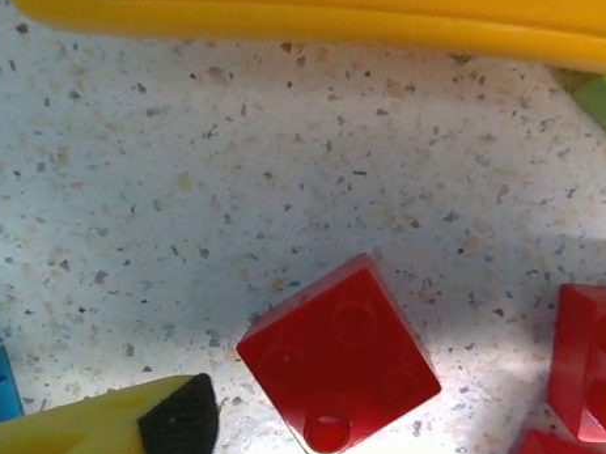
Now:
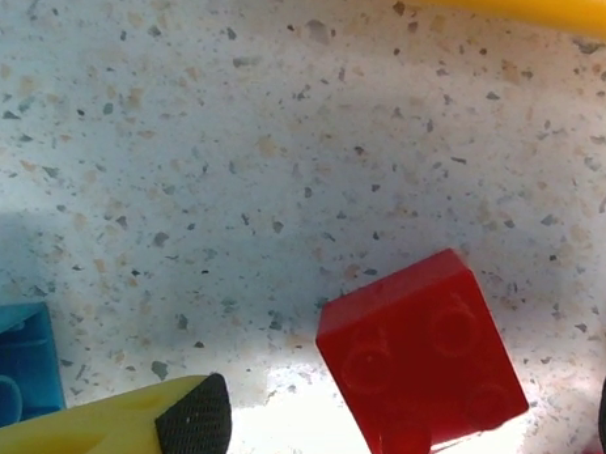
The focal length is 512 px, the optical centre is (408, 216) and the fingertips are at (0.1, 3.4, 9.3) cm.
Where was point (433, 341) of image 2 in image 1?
[336, 335]
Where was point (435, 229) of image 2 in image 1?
[347, 238]
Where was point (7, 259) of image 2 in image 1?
out of view
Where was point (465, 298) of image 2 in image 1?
[362, 293]
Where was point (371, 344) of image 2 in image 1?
[281, 345]
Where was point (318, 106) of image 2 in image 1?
[226, 141]
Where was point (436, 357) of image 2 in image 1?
[344, 350]
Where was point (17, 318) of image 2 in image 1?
out of view
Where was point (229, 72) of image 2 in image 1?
[144, 122]
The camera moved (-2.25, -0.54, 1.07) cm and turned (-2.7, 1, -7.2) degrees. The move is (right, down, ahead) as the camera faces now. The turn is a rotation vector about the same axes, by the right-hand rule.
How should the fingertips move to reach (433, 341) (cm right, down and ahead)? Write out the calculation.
In image 1: (336, 335)
Lens distortion: small
Corrected for the turn = (336, 335) rotated by (2.7, -1, 7.2) degrees = (315, 300)
Shift in x = 315 - 433 = -118 px
Pixels from centre = 315 - 408 = -93 px
Depth = (focal length * move right - pixels from centre * move ahead) / shift = (512 * (-2.25) - (-93) * 1.07) / (-118) = (-1152 - (-99.51)) / (-118) = -1052.49 / (-118) = 8.9 cm
Right of the camera = (x - centre x) * depth / focal length = (433 - 408) * 8.9 / 512 = 0.4 cm
Down from the camera = (y - centre y) * depth / focal length = (341 - 216) * 8.9 / 512 = 2.2 cm
Offset = (right, down, depth) - fingertips = (0.4, 2.2, 8.9) - (0.1, 3.4, 9.3) = (0.3, -1.2, -0.4) cm
Is that point where the fingertips would close? maybe
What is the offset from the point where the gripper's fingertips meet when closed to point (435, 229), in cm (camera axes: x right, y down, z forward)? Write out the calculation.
In image 1: (347, 238)
Lens distortion: small
Corrected for the turn = (347, 238) rotated by (2.7, -1, 7.2) degrees = (337, 206)
Shift in x = 337 - 435 = -98 px
Pixels from centre = 337 - 408 = -71 px
Depth = (focal length * move right - pixels from centre * move ahead) / shift = (512 * (-2.25) - (-71) * 1.07) / (-98) = (-1152 - (-75.97)) / (-98) = -1076.03 / (-98) = 11.0 cm
Right of the camera = (x - centre x) * depth / focal length = (435 - 408) * 11.0 / 512 = 0.6 cm
Down from the camera = (y - centre y) * depth / focal length = (229 - 216) * 11.0 / 512 = 0.3 cm
Offset = (right, down, depth) - fingertips = (0.6, 0.3, 11.0) - (0.1, 3.4, 9.3) = (0.5, -3.1, 1.7) cm
Is that point where the fingertips would close? no
